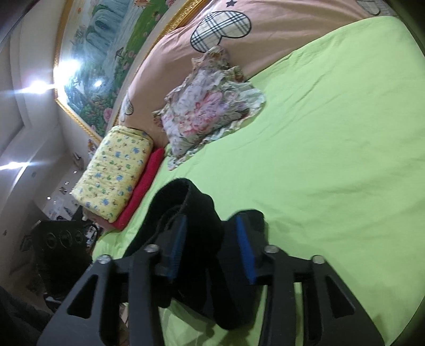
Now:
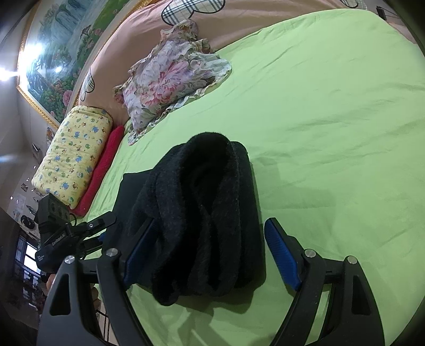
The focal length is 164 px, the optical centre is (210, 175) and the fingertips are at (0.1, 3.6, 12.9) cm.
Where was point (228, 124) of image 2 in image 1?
[258, 172]
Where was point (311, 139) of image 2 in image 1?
[328, 210]
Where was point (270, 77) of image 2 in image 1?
[303, 117]
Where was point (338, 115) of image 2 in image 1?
[362, 182]
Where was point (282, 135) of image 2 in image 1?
[302, 200]
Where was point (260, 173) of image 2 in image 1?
[273, 238]
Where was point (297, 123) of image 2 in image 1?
[319, 188]
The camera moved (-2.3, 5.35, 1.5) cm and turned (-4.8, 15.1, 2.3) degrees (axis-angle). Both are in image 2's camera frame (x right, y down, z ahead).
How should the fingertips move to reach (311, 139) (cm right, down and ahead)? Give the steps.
In image 1: (328, 210)
Lens distortion: too large to triangulate
Estimated depth ≈ 13.5 cm
Right of the camera ≈ 9.9 cm
Down from the camera ≈ -3.6 cm
Offset = (right, down, depth) - fingertips = (9.9, -3.6, 13.5) - (0.1, 3.6, 12.9) = (9.8, -7.2, 0.6) cm
Between the fingers? no
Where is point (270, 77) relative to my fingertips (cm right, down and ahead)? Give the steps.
In image 1: (303, 117)
Lens distortion: too large to triangulate
Estimated depth ≈ 24.6 cm
Right of the camera ≈ 11.0 cm
Down from the camera ≈ -17.9 cm
Offset = (right, down, depth) - fingertips = (11.0, -17.9, 24.6) - (0.1, 3.6, 12.9) = (10.9, -21.5, 11.7) cm
Between the fingers? no
